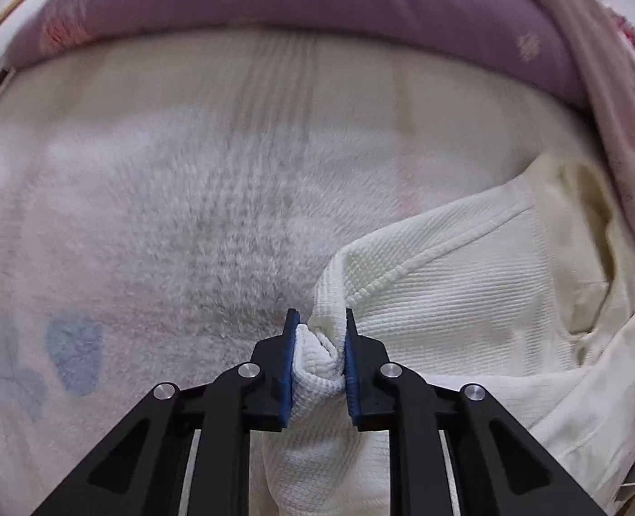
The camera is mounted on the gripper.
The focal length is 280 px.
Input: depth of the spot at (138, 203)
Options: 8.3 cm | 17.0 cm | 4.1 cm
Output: 17.0 cm
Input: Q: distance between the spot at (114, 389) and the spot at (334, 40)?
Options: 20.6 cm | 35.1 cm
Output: 35.1 cm
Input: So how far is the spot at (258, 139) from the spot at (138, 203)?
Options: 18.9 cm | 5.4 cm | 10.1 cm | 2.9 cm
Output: 10.1 cm
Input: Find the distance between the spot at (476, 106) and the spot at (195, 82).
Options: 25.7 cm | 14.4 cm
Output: 25.7 cm
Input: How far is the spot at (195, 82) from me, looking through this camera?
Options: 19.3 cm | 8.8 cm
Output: 19.3 cm
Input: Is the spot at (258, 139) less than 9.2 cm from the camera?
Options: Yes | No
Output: No
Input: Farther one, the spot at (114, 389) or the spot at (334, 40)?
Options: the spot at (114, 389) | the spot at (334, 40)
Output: the spot at (334, 40)
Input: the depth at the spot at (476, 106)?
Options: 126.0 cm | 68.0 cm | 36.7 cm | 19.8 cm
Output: 19.8 cm
